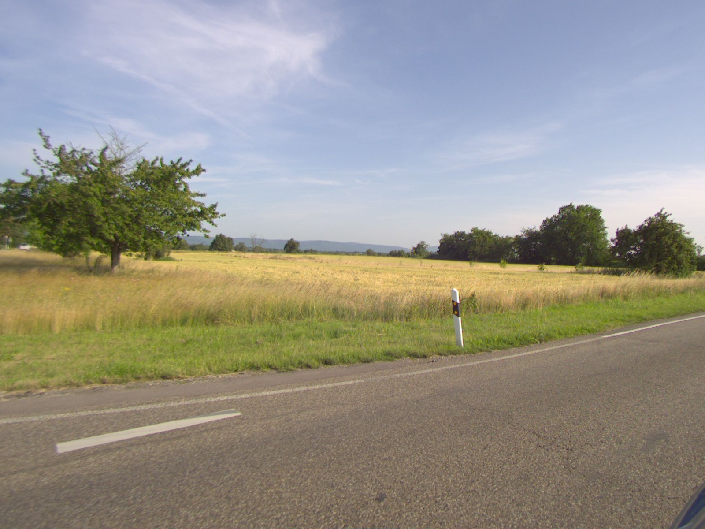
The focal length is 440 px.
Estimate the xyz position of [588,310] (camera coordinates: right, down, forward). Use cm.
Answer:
(670, 126, 1213)

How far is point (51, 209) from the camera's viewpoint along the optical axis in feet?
73.2

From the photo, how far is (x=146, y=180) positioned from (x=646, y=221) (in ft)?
131

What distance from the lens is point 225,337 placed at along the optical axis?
9.43 meters

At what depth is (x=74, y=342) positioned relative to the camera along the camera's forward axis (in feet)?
30.0

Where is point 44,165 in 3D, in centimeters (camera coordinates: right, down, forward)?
(-1705, -528, 2495)

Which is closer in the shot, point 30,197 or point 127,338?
point 127,338

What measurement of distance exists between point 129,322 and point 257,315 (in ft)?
9.72

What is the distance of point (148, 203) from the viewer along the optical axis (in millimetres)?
23746

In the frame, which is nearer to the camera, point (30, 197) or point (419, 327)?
point (419, 327)

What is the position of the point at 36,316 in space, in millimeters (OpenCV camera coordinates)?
(-7023, 1105, 10071)

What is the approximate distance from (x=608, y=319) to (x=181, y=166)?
2143 centimetres

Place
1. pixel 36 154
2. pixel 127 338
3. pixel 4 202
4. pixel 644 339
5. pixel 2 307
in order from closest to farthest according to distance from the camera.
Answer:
pixel 644 339
pixel 127 338
pixel 2 307
pixel 4 202
pixel 36 154

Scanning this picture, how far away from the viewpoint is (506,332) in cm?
858

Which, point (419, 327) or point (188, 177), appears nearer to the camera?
point (419, 327)

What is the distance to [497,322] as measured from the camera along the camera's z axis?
1025cm

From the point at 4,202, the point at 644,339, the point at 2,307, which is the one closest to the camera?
the point at 644,339

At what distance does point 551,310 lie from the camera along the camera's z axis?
42.4 ft

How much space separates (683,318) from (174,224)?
74.1 ft

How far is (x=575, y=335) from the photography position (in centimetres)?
894

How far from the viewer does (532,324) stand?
9.86 m

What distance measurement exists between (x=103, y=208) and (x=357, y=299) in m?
15.6

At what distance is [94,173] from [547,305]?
20630mm
